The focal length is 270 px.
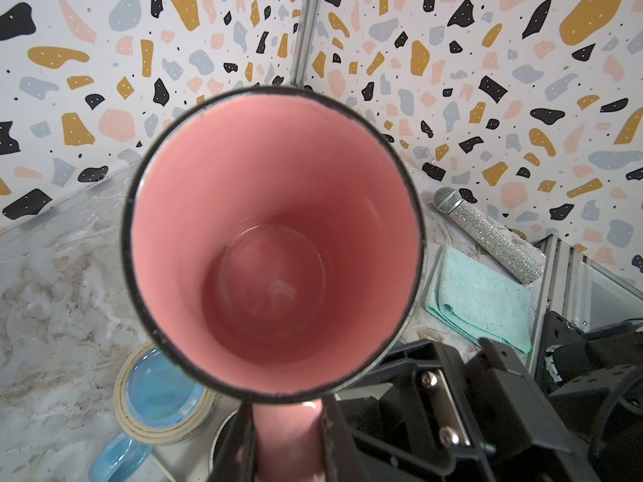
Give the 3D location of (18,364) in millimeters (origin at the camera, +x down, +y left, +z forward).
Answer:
(134, 354, 272)

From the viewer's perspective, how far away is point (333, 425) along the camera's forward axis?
0.069m

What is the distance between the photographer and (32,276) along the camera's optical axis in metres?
0.323

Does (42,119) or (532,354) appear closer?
(42,119)

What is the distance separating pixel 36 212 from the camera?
382 mm

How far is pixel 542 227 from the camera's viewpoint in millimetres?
697

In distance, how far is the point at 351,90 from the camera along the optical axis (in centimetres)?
74.2

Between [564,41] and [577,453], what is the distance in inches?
25.87

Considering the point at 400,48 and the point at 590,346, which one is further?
the point at 400,48

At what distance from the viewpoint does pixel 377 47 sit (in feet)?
2.167

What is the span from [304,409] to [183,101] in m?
0.595

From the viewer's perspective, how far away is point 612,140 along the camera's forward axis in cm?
56.3

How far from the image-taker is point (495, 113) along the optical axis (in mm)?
622

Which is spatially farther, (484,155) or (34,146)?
(484,155)

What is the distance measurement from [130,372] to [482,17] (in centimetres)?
75.3

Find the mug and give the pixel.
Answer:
(274,250)

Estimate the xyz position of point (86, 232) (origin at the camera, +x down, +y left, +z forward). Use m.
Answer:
(-0.013, 0.359, 0.375)

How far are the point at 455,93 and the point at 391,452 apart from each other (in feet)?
2.313
